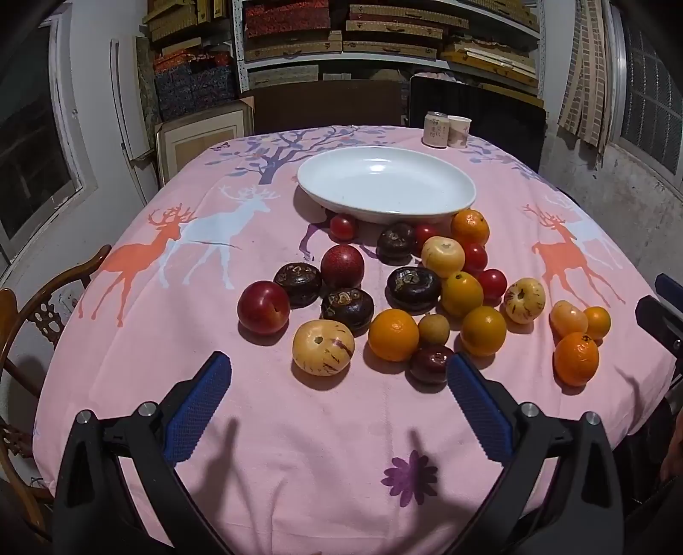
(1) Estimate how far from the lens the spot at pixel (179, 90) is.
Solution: about 107.8 cm
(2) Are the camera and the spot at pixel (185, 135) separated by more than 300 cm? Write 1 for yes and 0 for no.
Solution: 0
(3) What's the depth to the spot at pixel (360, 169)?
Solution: about 41.7 cm
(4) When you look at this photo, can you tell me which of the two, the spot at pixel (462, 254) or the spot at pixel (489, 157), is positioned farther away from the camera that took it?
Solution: the spot at pixel (489, 157)
